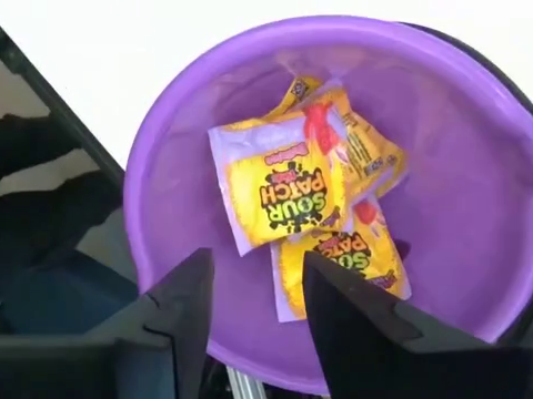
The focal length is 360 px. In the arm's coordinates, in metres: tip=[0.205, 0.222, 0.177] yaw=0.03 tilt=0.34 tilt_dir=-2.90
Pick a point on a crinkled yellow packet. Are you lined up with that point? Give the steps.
Crinkled yellow packet: pixel (281, 177)
Going straight down, the gripper lands at: (306, 163)
Offset right in the picture ~ -0.011 m
Offset up in the picture ~ -0.008 m
Picture right, in the arm's axes = (cos(yaw), sin(yaw)) = (cos(0.03), sin(0.03)) = (1.000, 0.030)
Picture up, in the arm's axes = (-sin(yaw), cos(yaw)) = (-0.030, 1.000)
Move = offset right * picture right + offset up * picture up = -0.011 * (1.000, 0.030) + (-0.008) * (-0.030, 1.000) = (-0.011, -0.008) m
Target = tip + move = (0.205, 0.222) + (-0.011, -0.008) = (0.194, 0.214) m
Distance to move = sqrt((-0.011)**2 + (-0.008)**2) = 0.014 m
Lined up (within 0.02 m)? 0.014 < 0.02, so yes
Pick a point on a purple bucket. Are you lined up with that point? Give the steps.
Purple bucket: pixel (468, 210)
Going straight down, the gripper lands at: (306, 163)
Offset right in the picture ~ 0.075 m
Offset up in the picture ~ -0.007 m
Picture right, in the arm's axes = (cos(yaw), sin(yaw)) = (cos(0.03), sin(0.03)) = (1.000, 0.030)
Picture up, in the arm's axes = (-sin(yaw), cos(yaw)) = (-0.030, 1.000)
Move = offset right * picture right + offset up * picture up = 0.075 * (1.000, 0.030) + (-0.007) * (-0.030, 1.000) = (0.075, -0.005) m
Target = tip + move = (0.205, 0.222) + (0.075, -0.005) = (0.280, 0.217) m
Distance to move = sqrt(0.075**2 + (-0.005)**2) = 0.075 m
Lined up (within 0.02 m)? 0.075 >= 0.02, so no
